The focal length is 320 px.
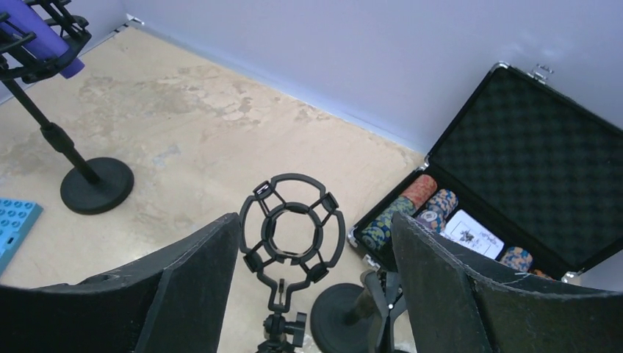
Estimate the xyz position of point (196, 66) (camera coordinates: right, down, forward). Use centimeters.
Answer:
(-28.2, -26.6, 73.8)

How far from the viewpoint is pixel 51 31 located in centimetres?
31.1

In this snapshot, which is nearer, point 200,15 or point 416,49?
point 416,49

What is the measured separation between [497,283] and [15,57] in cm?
41.6

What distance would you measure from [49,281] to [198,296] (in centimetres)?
52.0

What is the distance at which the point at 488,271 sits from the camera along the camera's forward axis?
8.2 cm

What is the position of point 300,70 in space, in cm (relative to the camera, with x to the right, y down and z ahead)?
(-3.6, -24.1, 69.5)

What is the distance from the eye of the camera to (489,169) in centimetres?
53.9

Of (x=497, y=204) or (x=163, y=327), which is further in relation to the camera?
(x=497, y=204)

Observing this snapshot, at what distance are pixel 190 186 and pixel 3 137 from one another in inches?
14.45

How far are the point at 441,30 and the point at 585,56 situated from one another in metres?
0.204

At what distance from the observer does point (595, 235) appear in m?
0.472

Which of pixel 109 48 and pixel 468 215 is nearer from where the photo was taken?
pixel 468 215

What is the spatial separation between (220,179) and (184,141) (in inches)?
4.54

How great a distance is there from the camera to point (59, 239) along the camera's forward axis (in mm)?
493

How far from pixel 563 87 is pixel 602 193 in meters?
0.167

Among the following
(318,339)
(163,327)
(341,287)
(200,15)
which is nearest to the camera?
(163,327)

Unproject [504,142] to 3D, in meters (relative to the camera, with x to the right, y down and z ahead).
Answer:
(0.302, -0.062, 0.511)

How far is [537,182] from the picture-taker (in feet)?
1.641

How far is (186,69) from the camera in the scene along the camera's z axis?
72.9cm

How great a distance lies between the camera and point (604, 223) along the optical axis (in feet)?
1.505

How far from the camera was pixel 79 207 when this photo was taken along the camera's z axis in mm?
511

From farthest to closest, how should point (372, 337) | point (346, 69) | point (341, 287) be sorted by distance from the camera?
point (346, 69)
point (341, 287)
point (372, 337)
